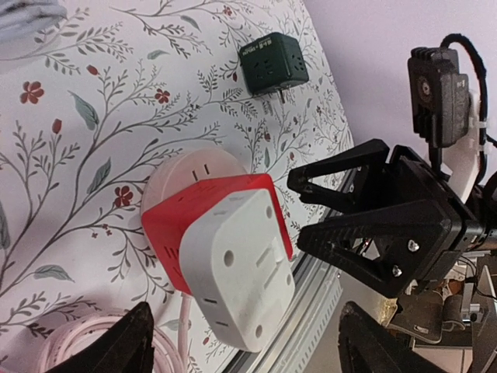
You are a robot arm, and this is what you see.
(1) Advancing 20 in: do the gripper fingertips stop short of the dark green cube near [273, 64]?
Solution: No.
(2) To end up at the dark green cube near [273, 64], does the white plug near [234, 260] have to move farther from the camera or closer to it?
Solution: farther
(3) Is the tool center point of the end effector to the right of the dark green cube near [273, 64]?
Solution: No.
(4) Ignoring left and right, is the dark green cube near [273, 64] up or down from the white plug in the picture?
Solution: up
